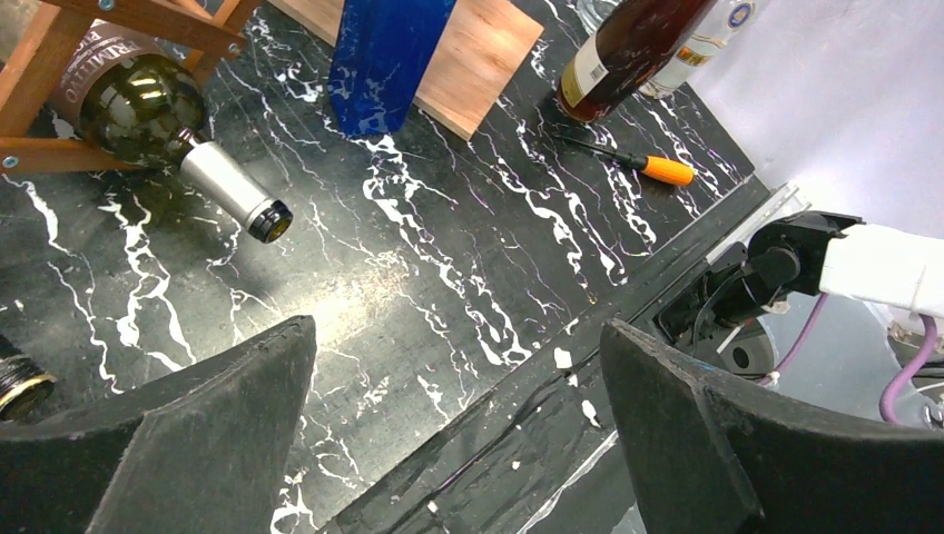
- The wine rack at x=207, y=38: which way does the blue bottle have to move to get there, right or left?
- left
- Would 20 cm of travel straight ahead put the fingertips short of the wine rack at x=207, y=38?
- yes
